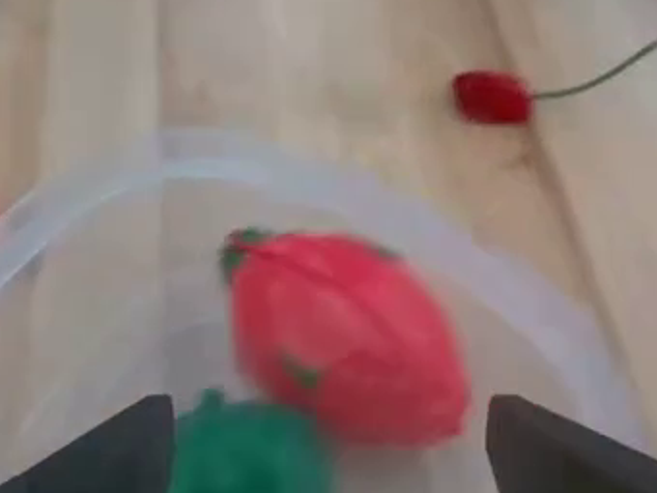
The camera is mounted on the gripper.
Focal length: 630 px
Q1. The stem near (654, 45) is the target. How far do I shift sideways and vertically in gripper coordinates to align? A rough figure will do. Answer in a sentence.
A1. Go 131 millimeters to the right and 66 millimeters up.

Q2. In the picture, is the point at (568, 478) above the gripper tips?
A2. No.

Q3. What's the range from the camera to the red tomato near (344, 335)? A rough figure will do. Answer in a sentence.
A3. Its depth is about 143 millimeters.

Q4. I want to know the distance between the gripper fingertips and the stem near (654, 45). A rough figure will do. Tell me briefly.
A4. About 218 millimeters.

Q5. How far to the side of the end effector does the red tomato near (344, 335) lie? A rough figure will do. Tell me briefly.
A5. Best guess: 4 millimeters to the right.

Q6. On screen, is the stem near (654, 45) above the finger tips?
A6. Yes.

